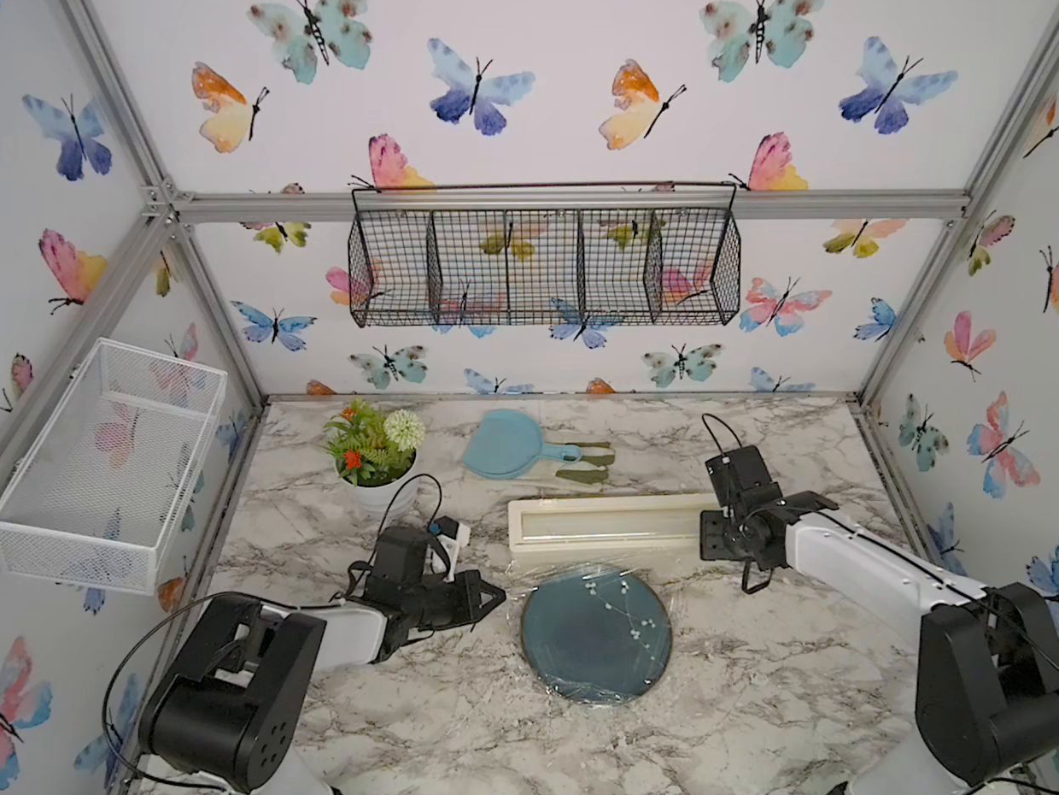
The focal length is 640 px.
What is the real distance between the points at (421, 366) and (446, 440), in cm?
16.2
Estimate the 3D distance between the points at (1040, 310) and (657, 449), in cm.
56.8
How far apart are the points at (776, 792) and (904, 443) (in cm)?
68.2
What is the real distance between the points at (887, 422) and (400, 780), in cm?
105.0
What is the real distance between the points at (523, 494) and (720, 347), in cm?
46.2
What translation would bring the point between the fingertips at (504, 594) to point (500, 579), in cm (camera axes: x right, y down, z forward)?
-0.8, -1.0, 6.6
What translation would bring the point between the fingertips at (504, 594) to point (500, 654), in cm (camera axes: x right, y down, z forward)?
-0.4, 8.3, -1.1
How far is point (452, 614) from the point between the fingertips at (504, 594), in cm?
11.2
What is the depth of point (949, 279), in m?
1.032
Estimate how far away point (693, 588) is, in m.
0.980
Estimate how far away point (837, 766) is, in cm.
82.0
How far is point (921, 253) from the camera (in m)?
1.034
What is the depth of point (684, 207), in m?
0.942
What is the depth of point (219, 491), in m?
1.149
